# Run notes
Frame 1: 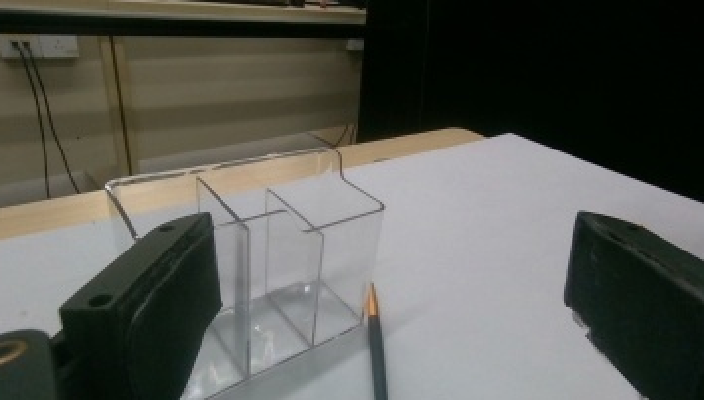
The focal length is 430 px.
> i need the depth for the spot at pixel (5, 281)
27.4 cm.
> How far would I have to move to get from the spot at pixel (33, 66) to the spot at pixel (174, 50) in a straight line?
40.0 cm.
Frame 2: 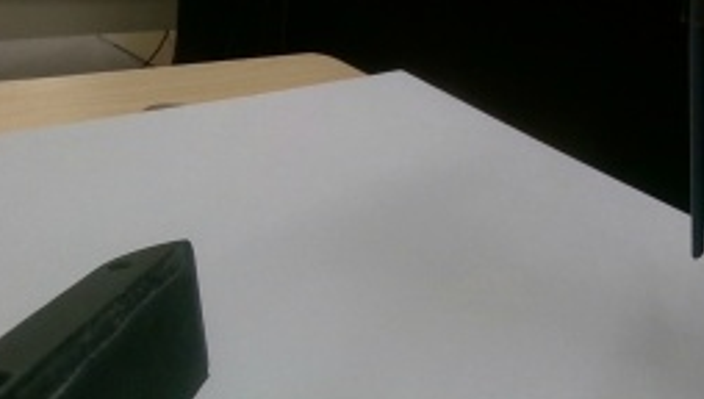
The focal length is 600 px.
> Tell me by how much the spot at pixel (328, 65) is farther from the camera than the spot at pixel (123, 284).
57.1 cm.
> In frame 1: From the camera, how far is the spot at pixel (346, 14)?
172.9 cm.
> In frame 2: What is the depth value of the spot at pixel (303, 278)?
29.5 cm.
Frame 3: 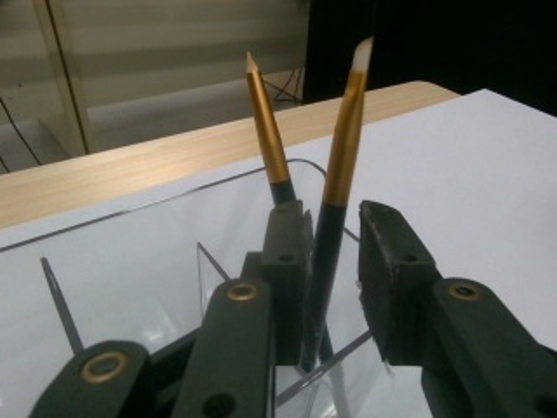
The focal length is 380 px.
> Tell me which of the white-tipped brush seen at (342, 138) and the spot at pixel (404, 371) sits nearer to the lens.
The white-tipped brush seen at (342, 138).
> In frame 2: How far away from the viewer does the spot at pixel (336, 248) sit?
32.3 cm.
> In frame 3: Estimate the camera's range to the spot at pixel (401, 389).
17.4 cm.
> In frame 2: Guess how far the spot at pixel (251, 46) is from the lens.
156.7 cm.
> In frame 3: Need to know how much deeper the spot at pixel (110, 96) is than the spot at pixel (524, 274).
110.1 cm.
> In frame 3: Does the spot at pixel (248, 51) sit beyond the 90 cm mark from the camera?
Yes.
